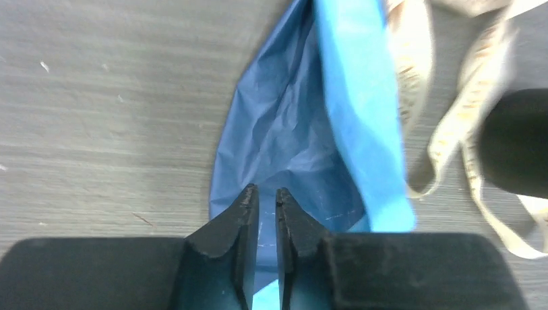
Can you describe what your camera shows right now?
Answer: My black gripper fingers are over a folded blue item that looks like fabric, on a grey-brown wood-like surface, with a cream-coloured strip and a dark blurry object on the right.
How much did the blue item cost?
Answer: I can't tell its price from the photo.
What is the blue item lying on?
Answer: It is lying on a grey-brown surface with a wood-like grain.
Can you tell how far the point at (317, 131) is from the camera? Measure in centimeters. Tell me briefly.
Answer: The point at (317, 131) sits about 23.3 cm away.
